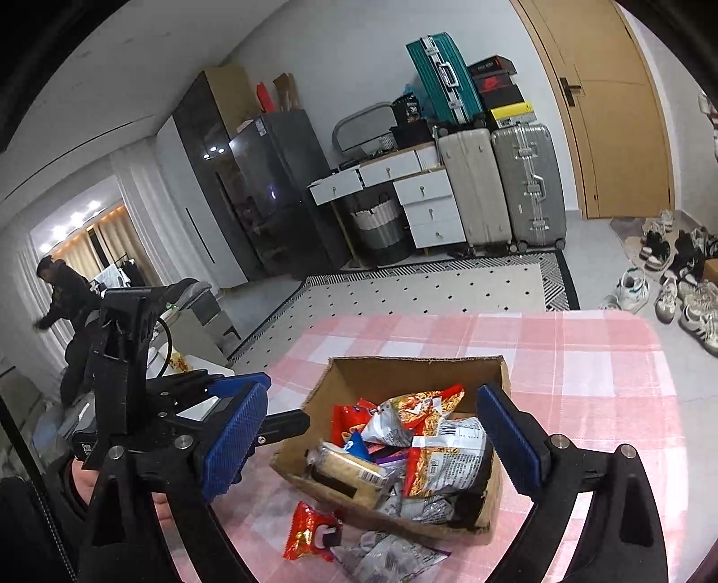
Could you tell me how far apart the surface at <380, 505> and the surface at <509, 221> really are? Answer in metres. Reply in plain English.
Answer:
The distance of the surface at <380, 505> from the surface at <509, 221> is about 1.76 m.
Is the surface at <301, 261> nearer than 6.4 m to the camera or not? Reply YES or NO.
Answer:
YES.
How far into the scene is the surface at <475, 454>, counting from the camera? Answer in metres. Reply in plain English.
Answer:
Looking through the camera, the surface at <475, 454> is about 0.20 m away.
